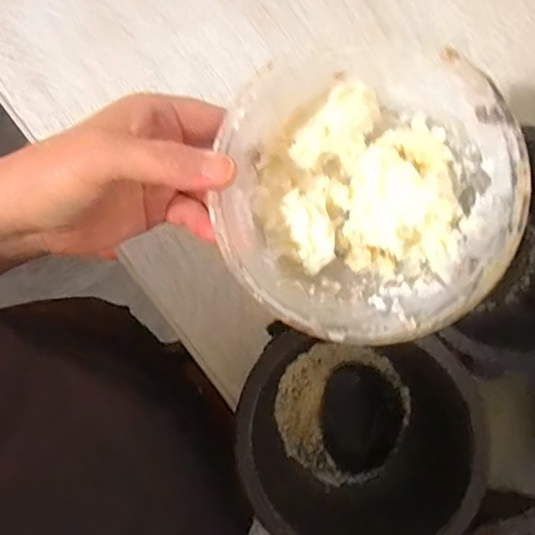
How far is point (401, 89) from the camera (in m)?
0.247
